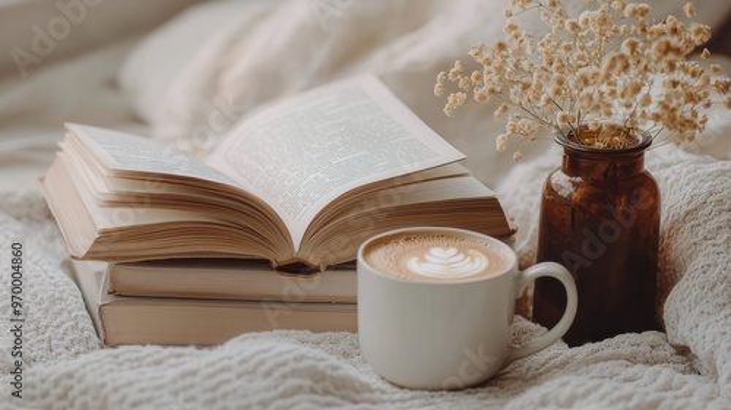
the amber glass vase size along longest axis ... 0.103 metres
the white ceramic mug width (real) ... 0.082 metres
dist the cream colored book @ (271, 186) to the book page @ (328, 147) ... 0.044 metres
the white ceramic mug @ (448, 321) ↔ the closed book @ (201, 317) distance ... 0.161 metres
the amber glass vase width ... 0.064 metres
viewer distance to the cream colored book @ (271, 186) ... 0.879 metres
